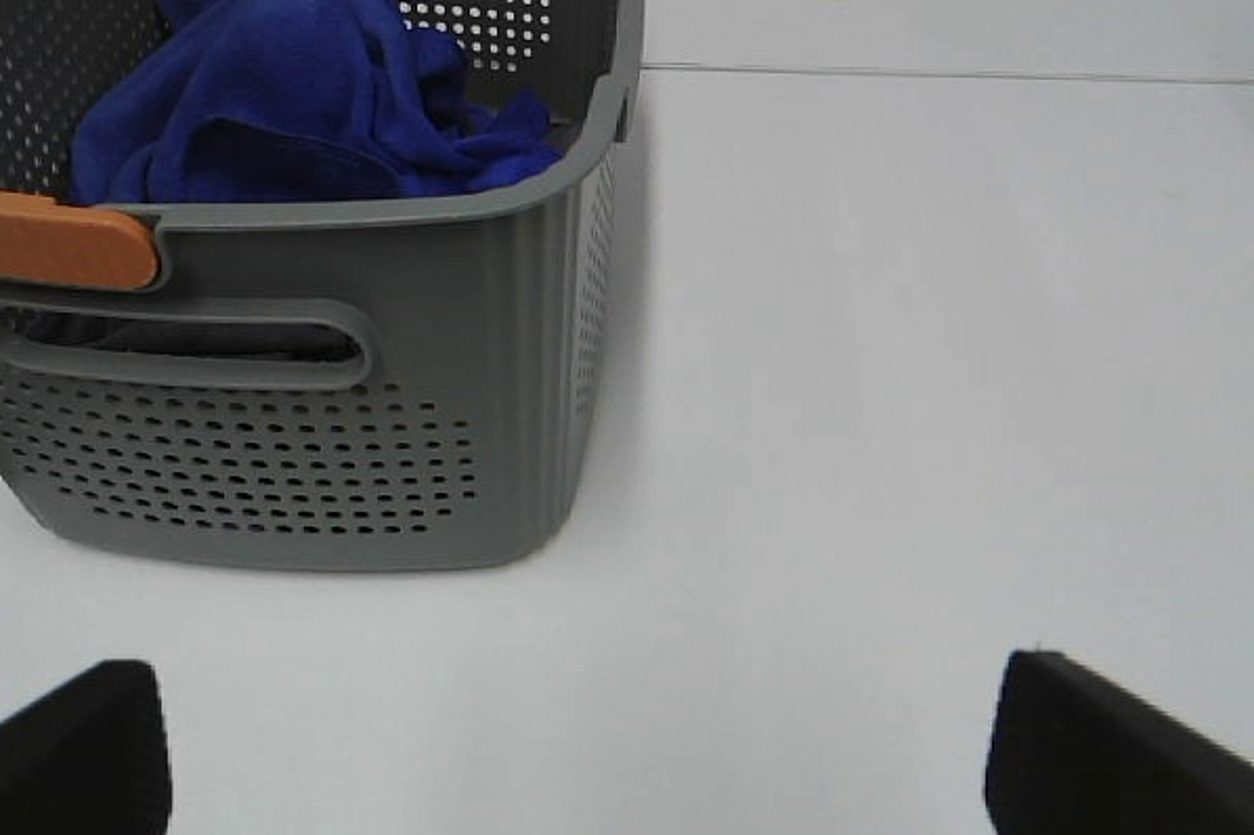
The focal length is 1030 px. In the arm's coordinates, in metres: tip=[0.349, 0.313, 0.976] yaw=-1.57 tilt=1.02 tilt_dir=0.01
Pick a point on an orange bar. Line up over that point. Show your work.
Orange bar: pixel (28, 236)
Where the gripper would land: below the picture
Offset right in the picture ≈ -0.144 m
Offset up in the picture ≈ 0.164 m
Picture right, in the arm's axes = (cos(yaw), sin(yaw)) = (cos(-1.57), sin(-1.57)) = (0.001, -1.000)
Picture up, in the arm's axes = (-sin(yaw), cos(yaw)) = (1.000, 0.001)
Move = offset right × picture right + offset up × picture up = -0.144 × (0.001, -1.000) + 0.164 × (1.000, 0.001) = (0.164, 0.144) m
Goal = tip + move = (0.349, 0.313) + (0.164, 0.144) = (0.513, 0.457) m
Distance to move = √(0.164² + 0.144²) = 0.218 m
Lined up before moving (within 0.02 m)? 0.218 ≥ 0.02, so no
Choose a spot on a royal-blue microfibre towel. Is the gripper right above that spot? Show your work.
Royal-blue microfibre towel: pixel (290, 105)
Where the gripper would land: below the picture
Offset right in the picture ≈ -0.133 m
Offset up in the picture ≈ 0.377 m
Picture right, in the arm's axes = (cos(yaw), sin(yaw)) = (cos(-1.57), sin(-1.57)) = (0.001, -1.000)
Picture up, in the arm's axes = (-sin(yaw), cos(yaw)) = (1.000, 0.001)
Move = offset right × picture right + offset up × picture up = -0.133 × (0.001, -1.000) + 0.377 × (1.000, 0.001) = (0.377, 0.133) m
Goal = tip + move = (0.349, 0.313) + (0.377, 0.133) = (0.726, 0.446) m
Distance to move = √(0.377² + 0.133²) = 0.400 m
Lined up (within 0.02 m)? 0.400 ≥ 0.02, so no
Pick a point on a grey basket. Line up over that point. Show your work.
Grey basket: pixel (332, 441)
Where the gripper would land: below the picture
Offset right in the picture ≈ -0.082 m
Offset up in the picture ≈ 0.171 m
Picture right, in the arm's axes = (cos(yaw), sin(yaw)) = (cos(-1.57), sin(-1.57)) = (0.001, -1.000)
Picture up, in the arm's axes = (-sin(yaw), cos(yaw)) = (1.000, 0.001)
Move = offset right × picture right + offset up × picture up = -0.082 × (0.001, -1.000) + 0.171 × (1.000, 0.001) = (0.171, 0.082) m
Goal = tip + move = (0.349, 0.313) + (0.171, 0.082) = (0.520, 0.395) m
Distance to move = √(0.171² + 0.082²) = 0.190 m
Lined up before moving (within 0.02 m)? 0.190 ≥ 0.02, so no
